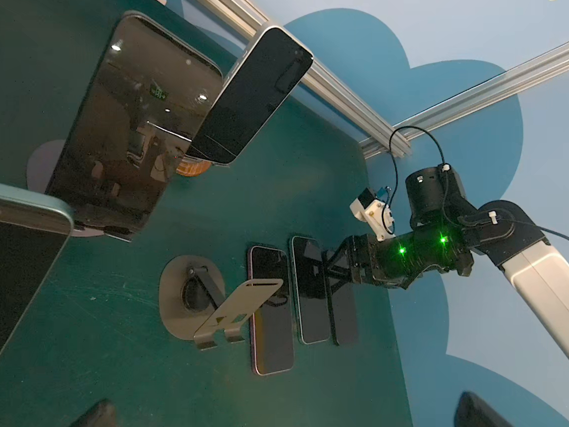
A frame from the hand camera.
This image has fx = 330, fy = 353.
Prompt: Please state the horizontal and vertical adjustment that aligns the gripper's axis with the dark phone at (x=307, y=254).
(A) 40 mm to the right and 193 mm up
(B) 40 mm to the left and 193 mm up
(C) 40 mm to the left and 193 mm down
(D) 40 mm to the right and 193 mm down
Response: D

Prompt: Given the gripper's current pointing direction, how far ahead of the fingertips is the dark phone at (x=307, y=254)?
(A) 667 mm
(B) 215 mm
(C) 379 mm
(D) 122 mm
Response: C

